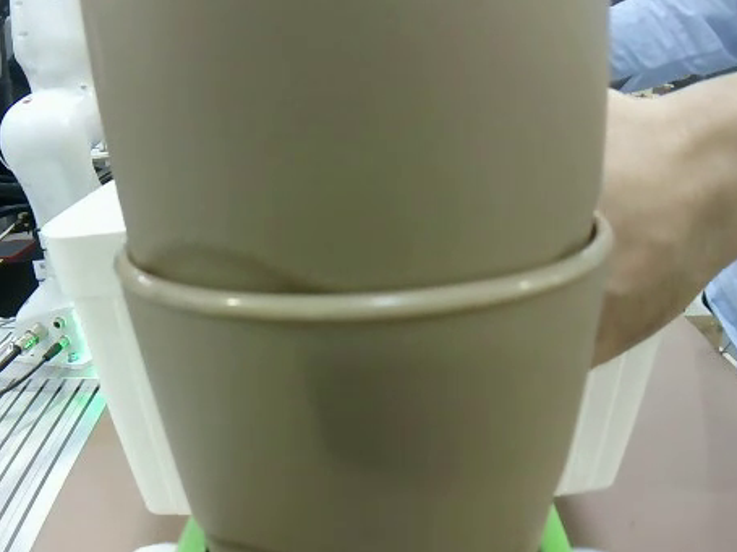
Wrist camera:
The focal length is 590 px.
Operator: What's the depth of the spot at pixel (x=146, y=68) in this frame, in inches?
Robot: around 2.2 in
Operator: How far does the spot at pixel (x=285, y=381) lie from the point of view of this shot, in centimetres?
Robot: around 6.4 cm
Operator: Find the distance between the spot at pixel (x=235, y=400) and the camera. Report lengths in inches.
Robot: around 2.6 in
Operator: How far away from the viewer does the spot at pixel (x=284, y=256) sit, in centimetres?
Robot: around 6.0 cm
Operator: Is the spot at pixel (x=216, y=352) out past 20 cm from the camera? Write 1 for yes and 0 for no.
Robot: 0
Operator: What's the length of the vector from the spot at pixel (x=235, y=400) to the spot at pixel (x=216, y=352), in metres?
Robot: around 0.007 m
